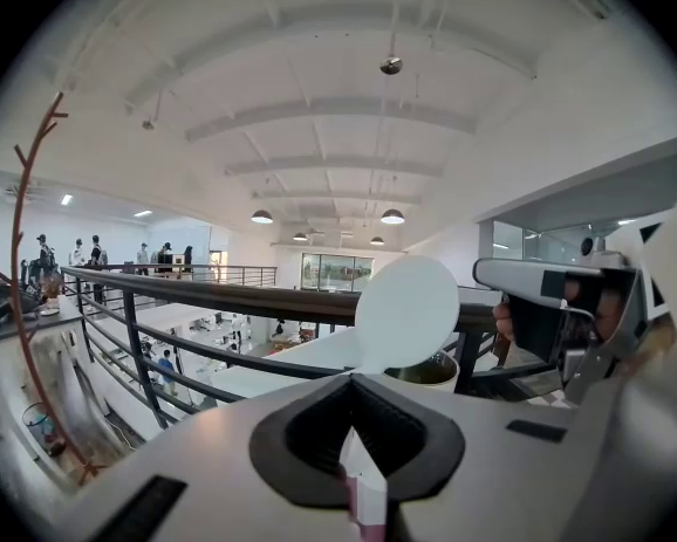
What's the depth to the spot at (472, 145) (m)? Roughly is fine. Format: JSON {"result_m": 2.3}
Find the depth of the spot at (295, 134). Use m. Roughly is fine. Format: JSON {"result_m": 3.1}
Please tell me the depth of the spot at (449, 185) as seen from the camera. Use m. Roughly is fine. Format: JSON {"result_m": 3.3}
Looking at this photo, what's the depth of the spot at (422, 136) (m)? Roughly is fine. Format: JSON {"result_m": 2.7}
